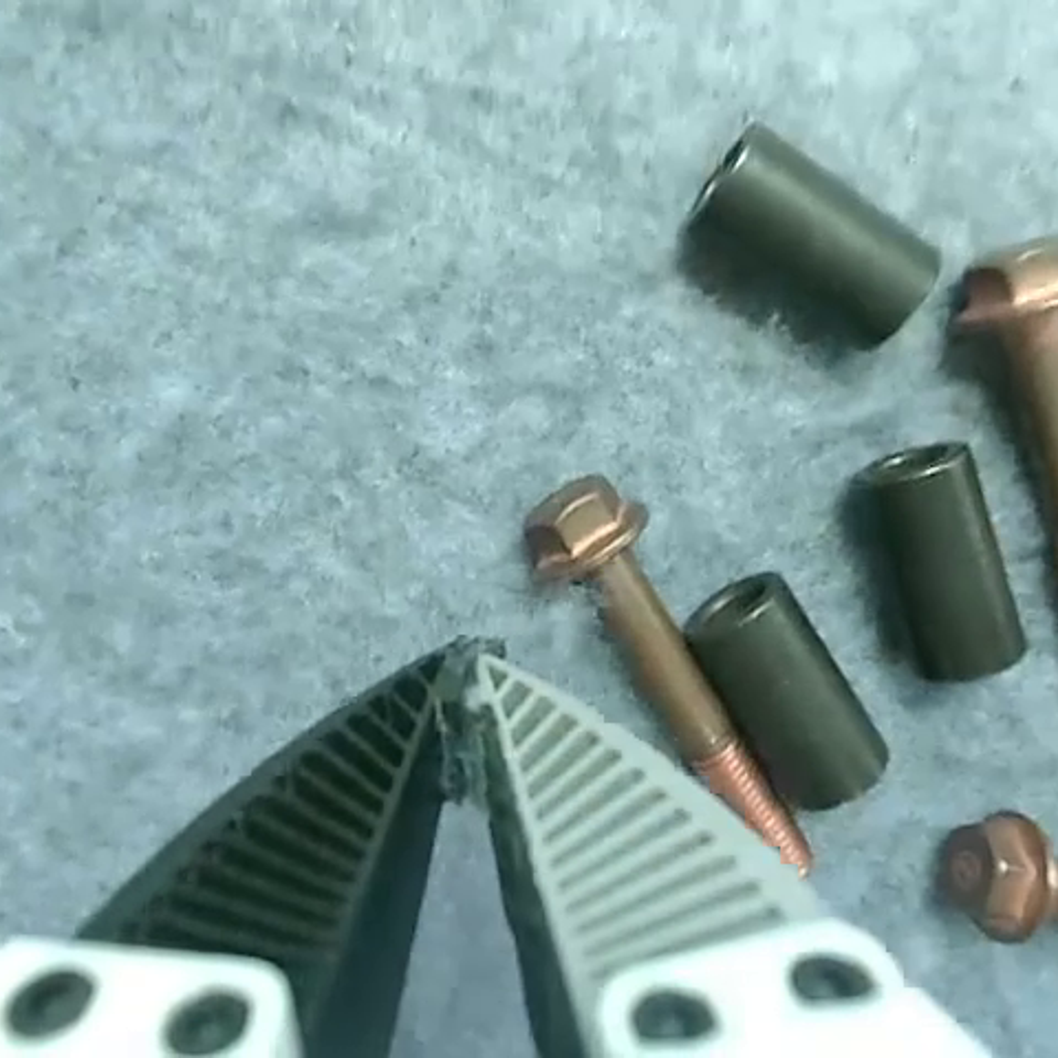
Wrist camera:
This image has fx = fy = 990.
[request] Can u tell how long the sleeve @ <790, 688> is
Tell me briefly.
[reply] around 1.5 inches
[request] Width of the sleeve @ <790, 688> greater than 1.2 inches? (Y/N)
[reply] N
[request] Guess how far the sleeve @ <790, 688> is from the lens. Answer in a sentence.
[reply] I'd say 5.9 inches.
